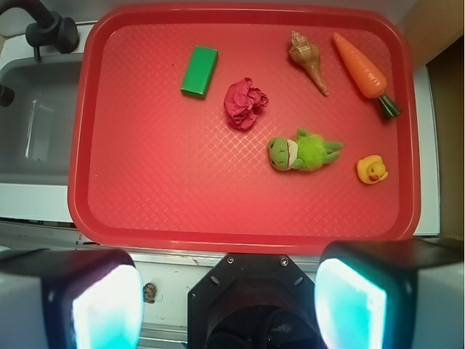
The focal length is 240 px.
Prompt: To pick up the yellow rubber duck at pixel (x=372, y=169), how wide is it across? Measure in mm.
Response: I'd estimate 30 mm.

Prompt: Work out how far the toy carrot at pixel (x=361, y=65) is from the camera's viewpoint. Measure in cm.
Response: Looks like 26.6 cm.

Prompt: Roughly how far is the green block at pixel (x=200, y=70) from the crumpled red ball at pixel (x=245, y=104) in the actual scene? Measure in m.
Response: Roughly 0.075 m.

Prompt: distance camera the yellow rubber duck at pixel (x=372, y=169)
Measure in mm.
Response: Looks like 254 mm.

